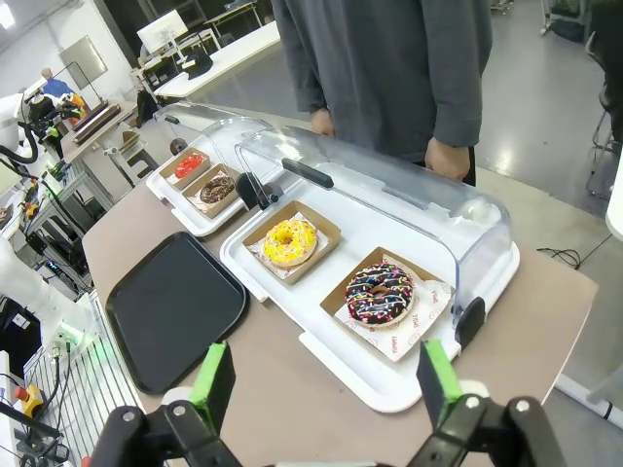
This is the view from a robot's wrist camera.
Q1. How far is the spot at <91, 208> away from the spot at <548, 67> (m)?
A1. 3.80

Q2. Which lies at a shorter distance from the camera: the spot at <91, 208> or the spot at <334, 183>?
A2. spot at <334, 183>

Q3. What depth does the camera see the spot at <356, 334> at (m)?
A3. 0.46

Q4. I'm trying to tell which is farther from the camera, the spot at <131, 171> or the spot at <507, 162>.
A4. spot at <131, 171>

